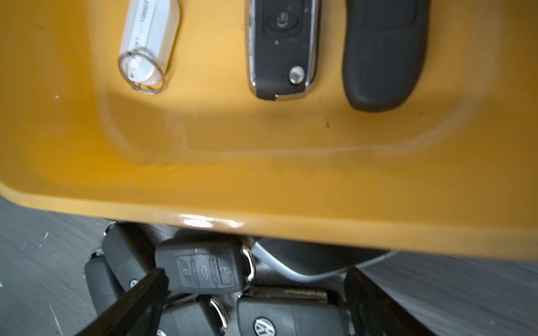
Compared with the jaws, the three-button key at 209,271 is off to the left.
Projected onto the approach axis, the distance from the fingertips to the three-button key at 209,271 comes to 0.014 m.
